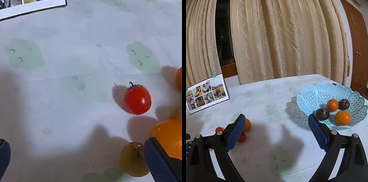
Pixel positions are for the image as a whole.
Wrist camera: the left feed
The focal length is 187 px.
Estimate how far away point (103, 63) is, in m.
0.220
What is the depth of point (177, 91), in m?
0.198
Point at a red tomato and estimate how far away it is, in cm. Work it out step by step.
Position in the image: (137, 99)
Edge pixels: (132, 114), (142, 85)
Apparent span = √((142 − 132)² + (114 − 85)²) = 31 px
True span ≈ 2.8 cm
Depth = focal length × true span / apparent span = 187 × 2.8 / 31 = 16.9 cm
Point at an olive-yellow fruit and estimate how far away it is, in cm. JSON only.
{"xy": [132, 159], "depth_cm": 12.4}
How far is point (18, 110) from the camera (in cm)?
16.8
